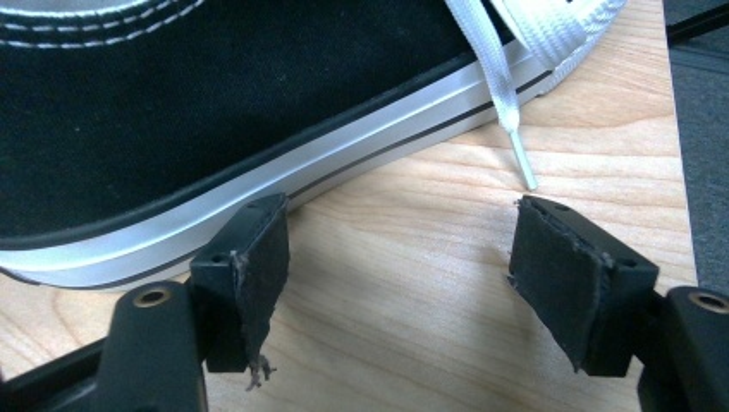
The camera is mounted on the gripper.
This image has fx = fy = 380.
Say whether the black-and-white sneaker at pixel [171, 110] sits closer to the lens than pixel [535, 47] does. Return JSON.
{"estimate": true}
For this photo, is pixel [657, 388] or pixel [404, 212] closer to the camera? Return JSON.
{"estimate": "pixel [657, 388]"}
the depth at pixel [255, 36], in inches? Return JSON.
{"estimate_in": 3.1}
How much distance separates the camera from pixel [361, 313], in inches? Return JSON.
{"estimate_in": 4.0}
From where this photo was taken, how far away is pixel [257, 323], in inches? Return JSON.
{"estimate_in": 2.8}
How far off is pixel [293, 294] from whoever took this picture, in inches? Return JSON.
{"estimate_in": 4.1}
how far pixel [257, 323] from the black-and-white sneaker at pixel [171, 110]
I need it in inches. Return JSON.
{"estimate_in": 1.8}
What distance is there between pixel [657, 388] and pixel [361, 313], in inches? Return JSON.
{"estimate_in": 2.5}
